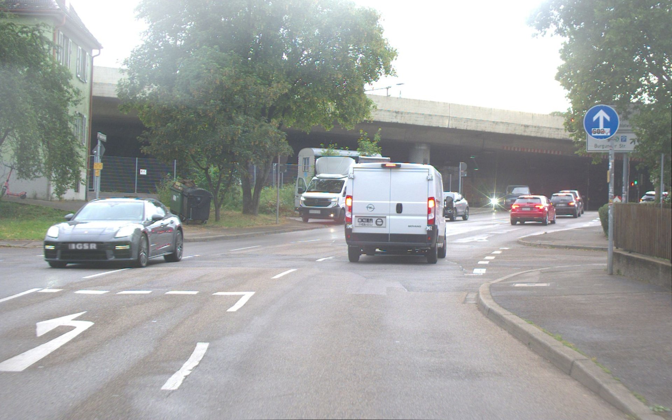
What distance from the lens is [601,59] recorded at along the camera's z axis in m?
40.6

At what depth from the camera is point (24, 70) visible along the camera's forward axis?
3969 cm

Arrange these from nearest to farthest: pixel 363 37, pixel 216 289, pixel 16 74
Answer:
1. pixel 216 289
2. pixel 16 74
3. pixel 363 37

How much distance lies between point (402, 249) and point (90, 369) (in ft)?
52.1

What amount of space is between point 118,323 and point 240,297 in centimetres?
353

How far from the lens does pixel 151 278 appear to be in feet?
70.6

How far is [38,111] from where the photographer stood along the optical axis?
3949cm

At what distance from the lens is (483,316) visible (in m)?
15.7

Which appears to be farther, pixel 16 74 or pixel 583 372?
pixel 16 74

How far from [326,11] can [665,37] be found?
1838cm

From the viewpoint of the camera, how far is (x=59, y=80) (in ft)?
140

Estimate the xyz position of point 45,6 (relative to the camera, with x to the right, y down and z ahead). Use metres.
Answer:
(-11.56, -7.92, 48.06)

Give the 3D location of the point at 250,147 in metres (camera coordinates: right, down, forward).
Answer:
(-3.22, -2.23, 46.58)

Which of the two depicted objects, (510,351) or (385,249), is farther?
(385,249)

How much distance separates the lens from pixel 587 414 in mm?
8608

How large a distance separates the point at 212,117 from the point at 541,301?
31.8m

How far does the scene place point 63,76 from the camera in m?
42.9

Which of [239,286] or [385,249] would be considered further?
[385,249]

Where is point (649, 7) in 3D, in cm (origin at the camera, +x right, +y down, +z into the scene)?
(1021, -639, 3881)

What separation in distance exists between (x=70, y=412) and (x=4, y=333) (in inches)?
207

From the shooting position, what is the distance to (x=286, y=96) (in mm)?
47969

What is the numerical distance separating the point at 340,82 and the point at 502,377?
140 feet

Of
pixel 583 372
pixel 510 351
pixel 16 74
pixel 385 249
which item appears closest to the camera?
pixel 583 372
